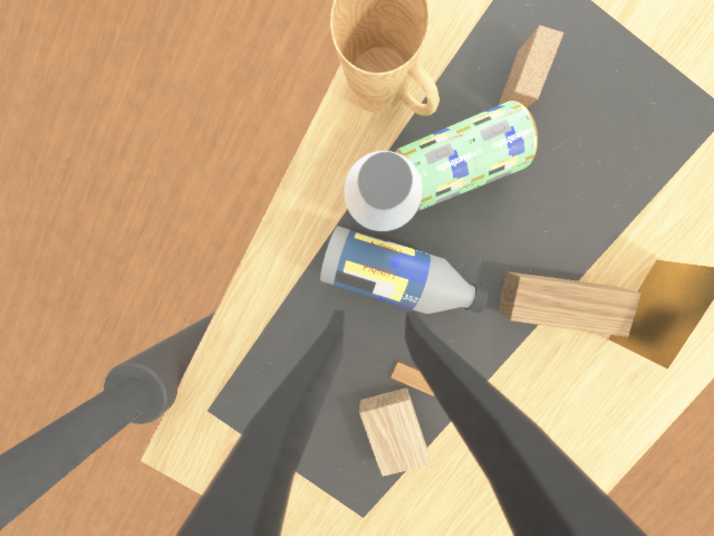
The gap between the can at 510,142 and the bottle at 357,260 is 4.1 cm.
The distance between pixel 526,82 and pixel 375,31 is 15.5 cm.
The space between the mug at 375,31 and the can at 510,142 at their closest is 1.7 cm.
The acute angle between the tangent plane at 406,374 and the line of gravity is 90°.
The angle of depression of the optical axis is 80°.
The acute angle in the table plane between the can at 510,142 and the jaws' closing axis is 23°.
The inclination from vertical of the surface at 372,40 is 4°.
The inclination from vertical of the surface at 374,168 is 90°.
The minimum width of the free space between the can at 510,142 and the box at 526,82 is 0.9 cm.
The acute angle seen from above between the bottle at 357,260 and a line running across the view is 17°.
